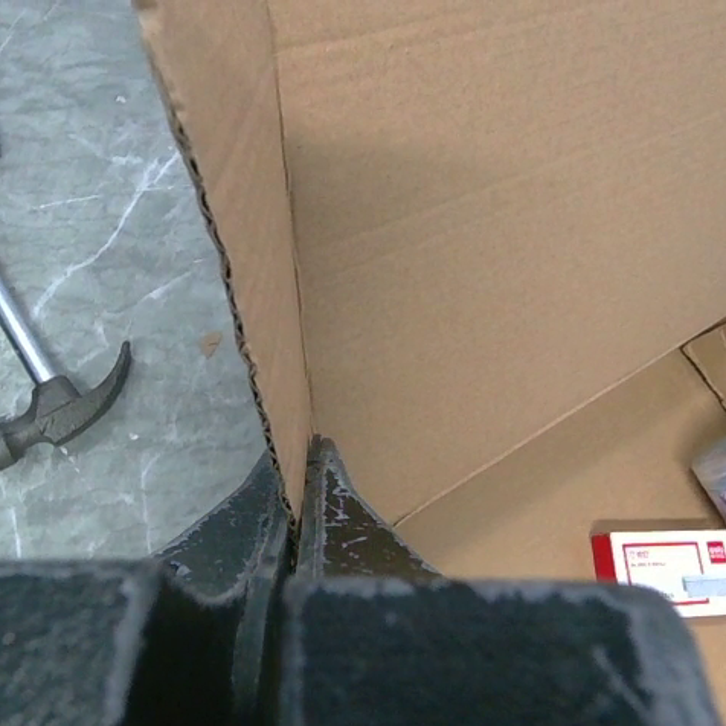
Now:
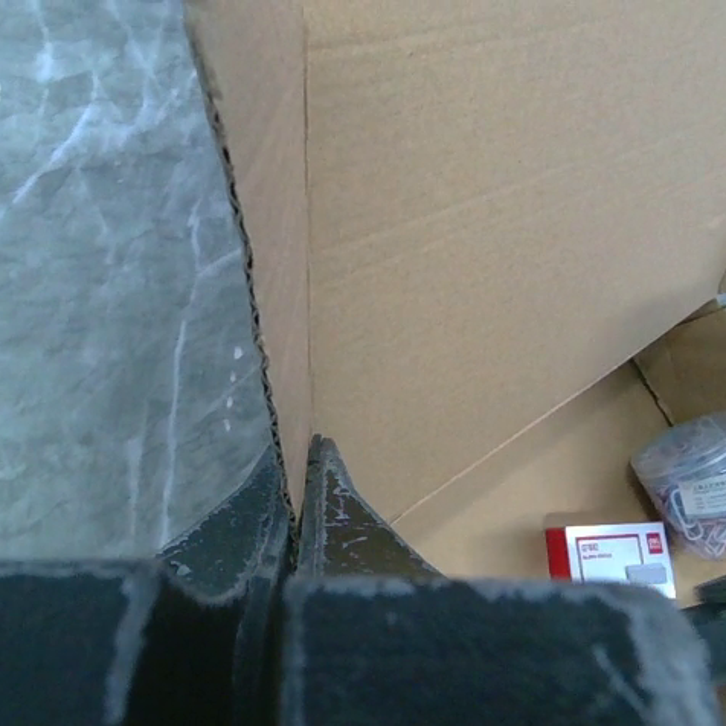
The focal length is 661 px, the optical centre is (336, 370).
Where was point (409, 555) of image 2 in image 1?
on the gripper
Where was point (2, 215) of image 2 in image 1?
hidden
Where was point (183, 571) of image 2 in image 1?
on the gripper
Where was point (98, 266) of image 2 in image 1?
hidden
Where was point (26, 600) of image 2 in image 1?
on the gripper
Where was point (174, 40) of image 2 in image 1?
hidden
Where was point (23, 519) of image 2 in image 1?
[241, 438]
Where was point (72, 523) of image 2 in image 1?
hidden
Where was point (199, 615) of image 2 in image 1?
on the gripper
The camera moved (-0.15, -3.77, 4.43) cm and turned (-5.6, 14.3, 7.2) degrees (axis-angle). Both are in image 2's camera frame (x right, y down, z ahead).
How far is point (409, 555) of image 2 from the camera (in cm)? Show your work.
In image 1: it moves with the camera, so can't triangulate
Depth: about 8.0 cm
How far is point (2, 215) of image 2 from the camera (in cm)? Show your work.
In image 1: hidden, so can't triangulate
Depth: about 23.7 cm
